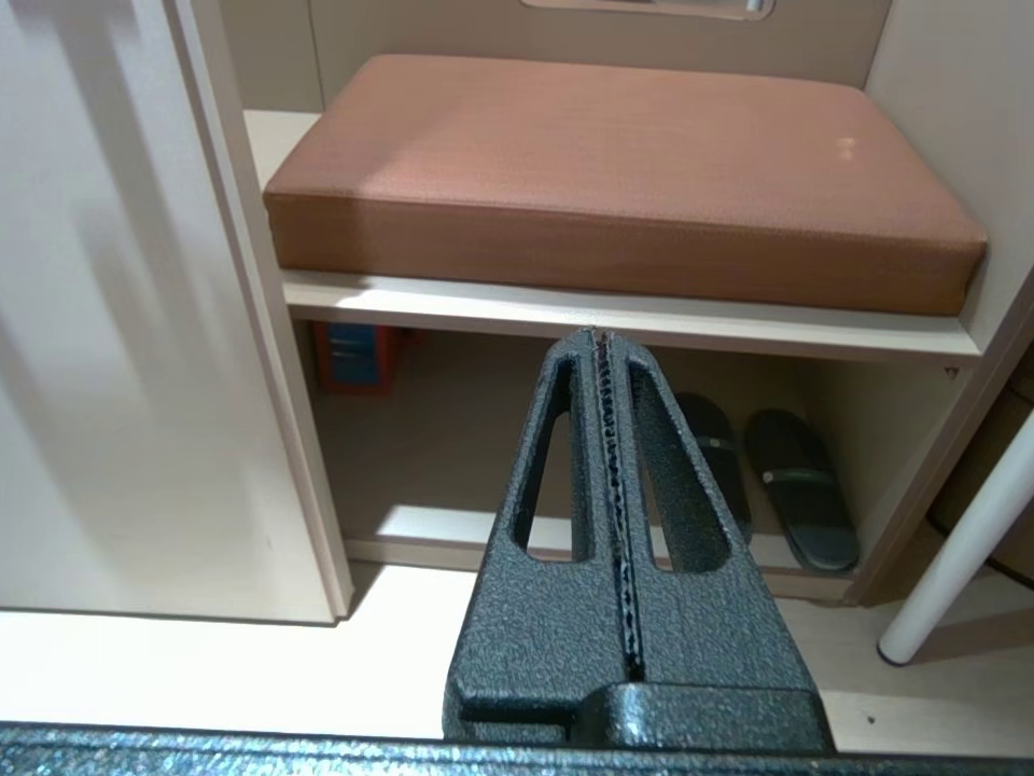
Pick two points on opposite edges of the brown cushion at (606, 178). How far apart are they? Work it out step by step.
Physical size: about 67.5 cm
Edges: (290, 156), (956, 203)
Size in the image = sqrt((956 - 290)^2 + (203 - 156)^2) = 668 px
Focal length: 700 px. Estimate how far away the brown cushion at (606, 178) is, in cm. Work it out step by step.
Distance = focal length * physical size / size in the image = 700 * 67.5 / 668 = 70.7 cm
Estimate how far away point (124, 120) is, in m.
0.481
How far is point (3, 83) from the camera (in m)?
0.466
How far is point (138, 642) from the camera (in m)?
0.863
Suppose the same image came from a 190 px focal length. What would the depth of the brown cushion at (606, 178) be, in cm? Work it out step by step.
Distance = focal length * physical size / size in the image = 190 * 67.5 / 668 = 19.2 cm
